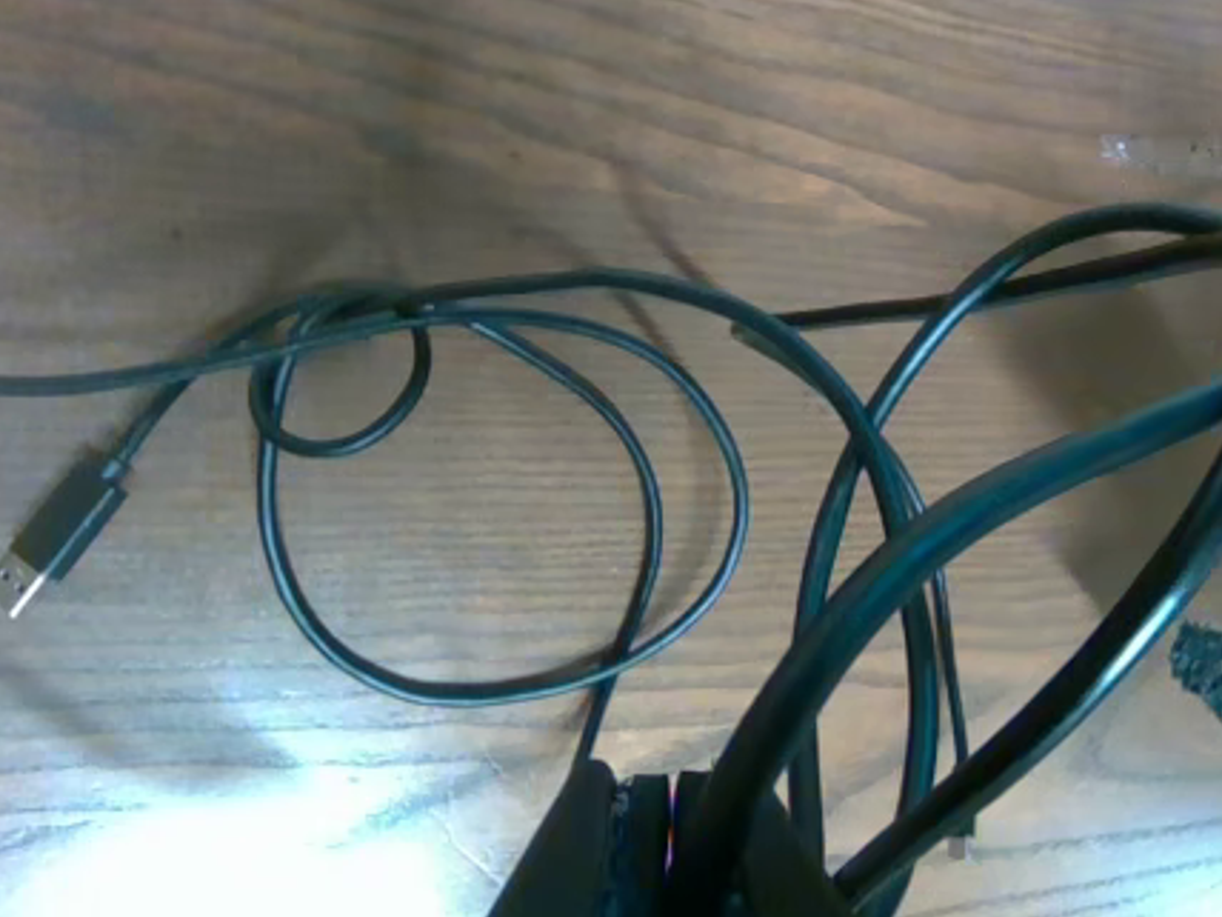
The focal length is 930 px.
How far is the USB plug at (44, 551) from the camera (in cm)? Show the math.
Real size ≈ 4.6 cm
Edge pixels: (1, 605), (117, 460)
Apparent size = √((117 - 1)² + (605 - 460)²) = 186 px
Distance = focal length × real size / apparent size = 930 × 4.6 / 186 = 23.0 cm
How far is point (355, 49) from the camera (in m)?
0.275
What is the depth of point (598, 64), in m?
0.306
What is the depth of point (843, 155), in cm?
34.4
